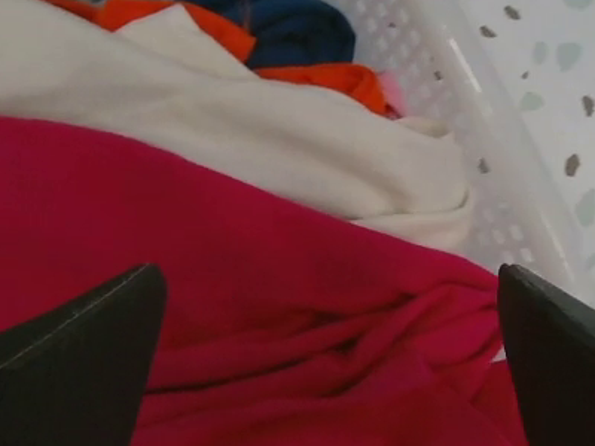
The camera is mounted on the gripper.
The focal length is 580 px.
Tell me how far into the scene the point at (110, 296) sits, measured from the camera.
approx. 12.4 centimetres
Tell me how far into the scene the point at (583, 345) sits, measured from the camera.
approx. 9.2 centimetres
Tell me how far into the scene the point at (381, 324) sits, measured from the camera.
approx. 21.5 centimetres
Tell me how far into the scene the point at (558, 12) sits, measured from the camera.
approx. 32.7 centimetres
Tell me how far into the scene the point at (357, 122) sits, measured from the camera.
approx. 21.3 centimetres
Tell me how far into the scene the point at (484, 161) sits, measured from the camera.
approx. 21.8 centimetres
